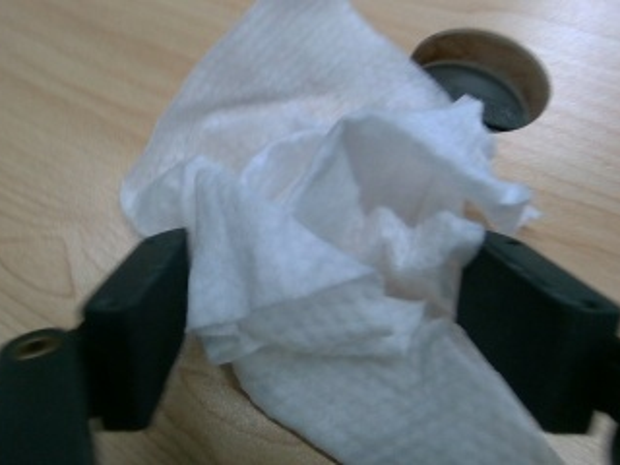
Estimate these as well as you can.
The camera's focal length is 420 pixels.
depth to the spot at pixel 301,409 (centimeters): 9
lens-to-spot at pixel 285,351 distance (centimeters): 9
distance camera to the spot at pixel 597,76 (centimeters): 16
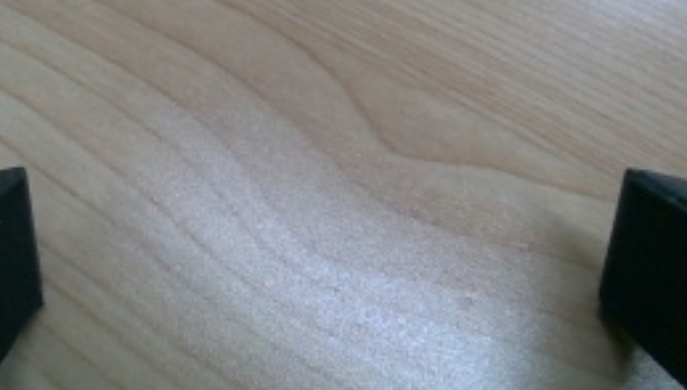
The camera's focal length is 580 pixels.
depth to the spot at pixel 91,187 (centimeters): 10
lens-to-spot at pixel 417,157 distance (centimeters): 11
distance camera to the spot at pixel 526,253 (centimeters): 11
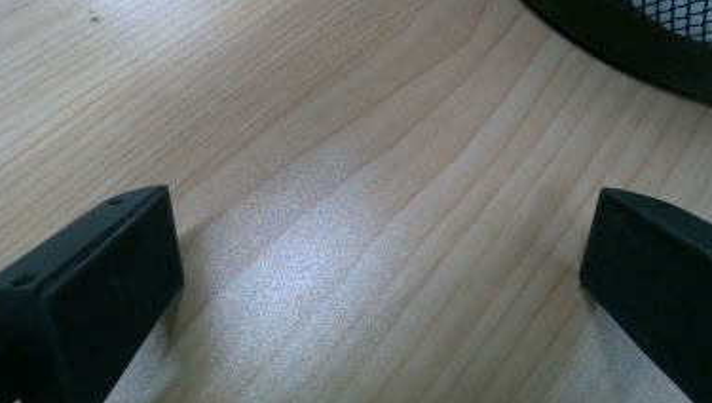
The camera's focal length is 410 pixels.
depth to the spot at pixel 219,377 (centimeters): 11
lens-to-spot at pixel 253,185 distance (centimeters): 13
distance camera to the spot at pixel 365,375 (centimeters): 11
